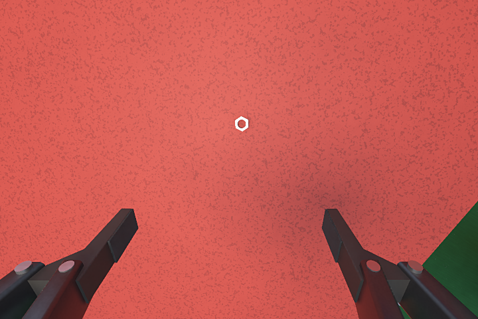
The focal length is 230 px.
<question>Need to align with point (315, 253): what's my horizontal and vertical correction (cm)?</question>
<answer>Move the gripper 8.4 cm right and 13.2 cm down.</answer>
<question>what's the forward distance to the nut seen at (237, 123) from the fingertips along the approach axis
(Unit: cm)</question>
<answer>13.1 cm.</answer>
<question>Estimate the distance between the fingertips and point (279, 173). (Unit: cm)</question>
<answer>Roughly 13.5 cm.</answer>
<question>From the fingertips, how far forward (along the gripper axis) is point (125, 135) (cm)?</question>
<answer>Around 14.2 cm to go.</answer>
<question>Looking at the image, does point (125, 135) sit to the right of the end effector? Write 1 for yes and 0 for no.</question>
<answer>0</answer>
